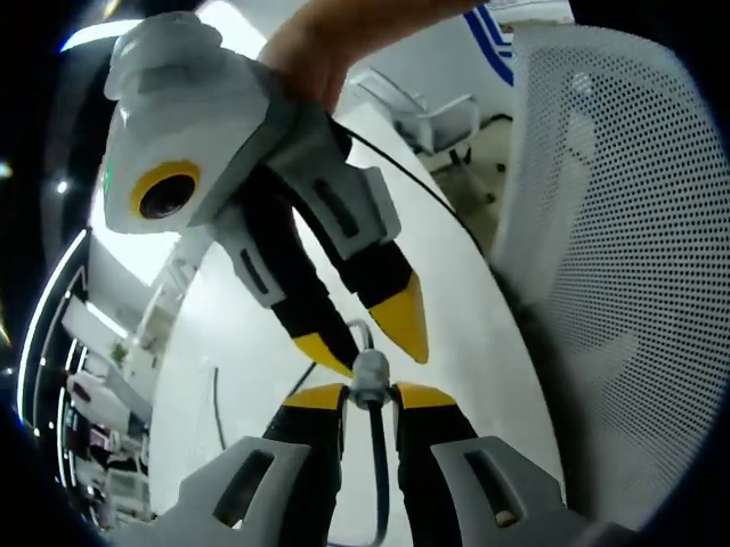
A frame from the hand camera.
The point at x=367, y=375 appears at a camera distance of 11.4 cm.
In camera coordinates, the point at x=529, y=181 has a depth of 14.4 cm.
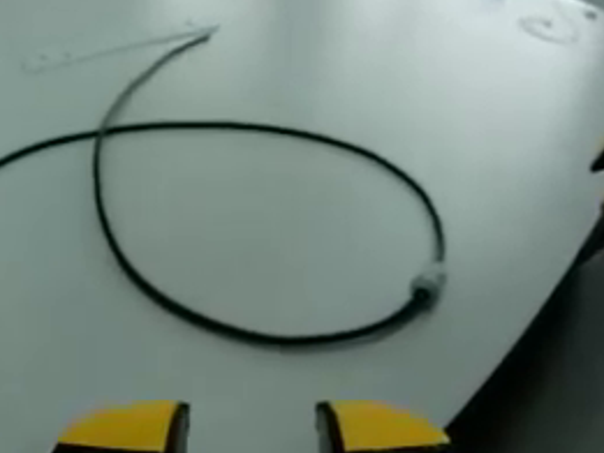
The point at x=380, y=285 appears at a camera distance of 34.4 cm.
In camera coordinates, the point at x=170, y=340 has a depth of 28.4 cm.
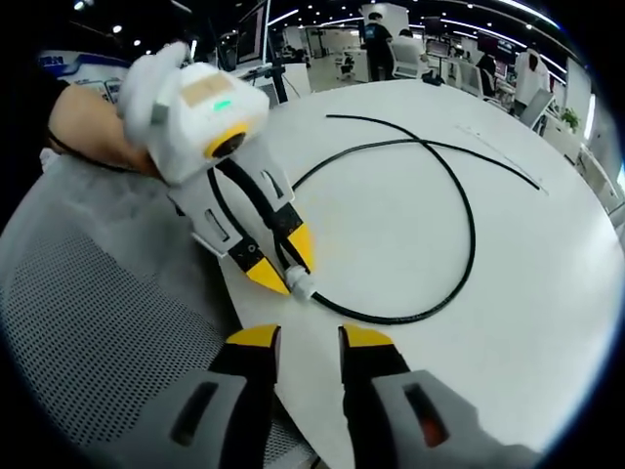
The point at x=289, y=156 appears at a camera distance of 33.6 cm.
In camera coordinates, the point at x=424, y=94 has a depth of 53.5 cm.
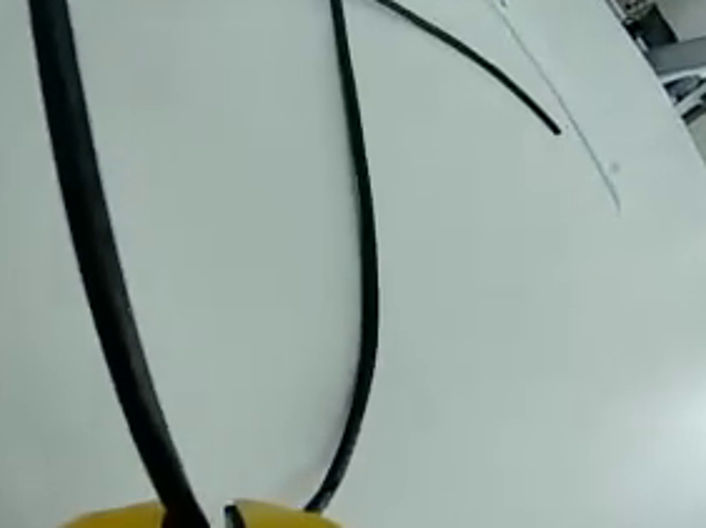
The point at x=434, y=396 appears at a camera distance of 24.2 cm.
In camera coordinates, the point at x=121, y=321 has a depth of 8.1 cm.
